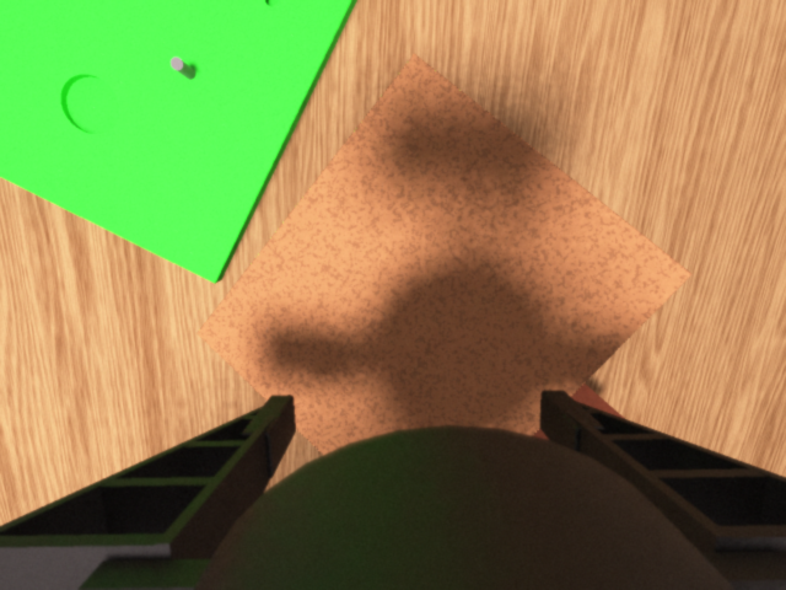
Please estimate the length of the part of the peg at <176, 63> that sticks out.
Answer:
1.2 cm
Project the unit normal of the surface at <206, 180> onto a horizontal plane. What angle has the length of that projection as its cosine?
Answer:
90°
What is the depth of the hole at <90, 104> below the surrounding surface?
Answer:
0.4 cm
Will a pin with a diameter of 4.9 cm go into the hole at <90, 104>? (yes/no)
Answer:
no
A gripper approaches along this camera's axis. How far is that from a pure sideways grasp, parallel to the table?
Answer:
76°
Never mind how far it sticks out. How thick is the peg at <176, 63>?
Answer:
0.5 cm
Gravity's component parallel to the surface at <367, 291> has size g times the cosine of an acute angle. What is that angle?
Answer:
72°
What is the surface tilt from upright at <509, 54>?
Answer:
90°
